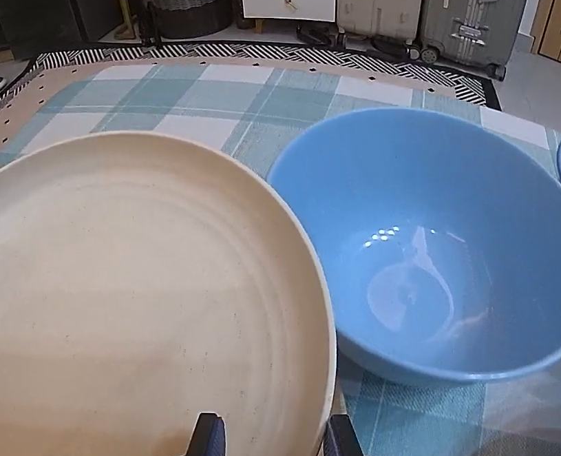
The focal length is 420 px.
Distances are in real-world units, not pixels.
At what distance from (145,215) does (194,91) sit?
0.313 meters

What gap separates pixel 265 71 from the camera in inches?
18.97

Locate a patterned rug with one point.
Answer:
(252,58)

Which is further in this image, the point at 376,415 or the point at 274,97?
the point at 274,97

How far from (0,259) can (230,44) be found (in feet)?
5.787

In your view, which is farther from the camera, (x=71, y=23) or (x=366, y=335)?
(x=71, y=23)

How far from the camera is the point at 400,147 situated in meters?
0.271

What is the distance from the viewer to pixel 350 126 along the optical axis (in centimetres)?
25.7

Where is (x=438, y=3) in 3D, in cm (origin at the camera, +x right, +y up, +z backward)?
(59.9, 91.0, -140.2)

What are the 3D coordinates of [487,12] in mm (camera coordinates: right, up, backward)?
(779, 883, -1352)

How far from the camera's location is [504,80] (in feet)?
5.116

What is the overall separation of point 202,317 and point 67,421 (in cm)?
6.8

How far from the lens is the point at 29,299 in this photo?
161 mm

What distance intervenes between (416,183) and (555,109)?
164.6cm

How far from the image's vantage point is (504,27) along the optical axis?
1372mm

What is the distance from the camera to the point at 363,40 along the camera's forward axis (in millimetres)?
1658

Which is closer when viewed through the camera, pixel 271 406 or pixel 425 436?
pixel 271 406

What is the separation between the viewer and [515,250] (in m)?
0.243
